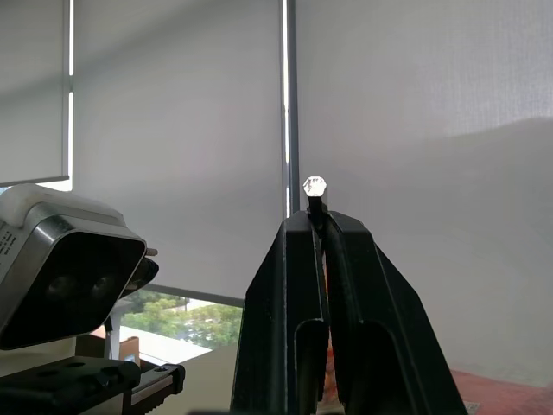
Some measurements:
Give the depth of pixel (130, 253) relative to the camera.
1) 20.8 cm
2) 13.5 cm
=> 2) 13.5 cm
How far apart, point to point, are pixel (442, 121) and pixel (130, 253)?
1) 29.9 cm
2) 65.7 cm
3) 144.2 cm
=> 2) 65.7 cm
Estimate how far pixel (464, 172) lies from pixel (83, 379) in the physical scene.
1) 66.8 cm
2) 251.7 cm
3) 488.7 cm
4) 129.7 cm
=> 1) 66.8 cm
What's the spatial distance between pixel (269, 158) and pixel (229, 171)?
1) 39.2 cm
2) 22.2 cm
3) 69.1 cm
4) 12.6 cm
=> 4) 12.6 cm
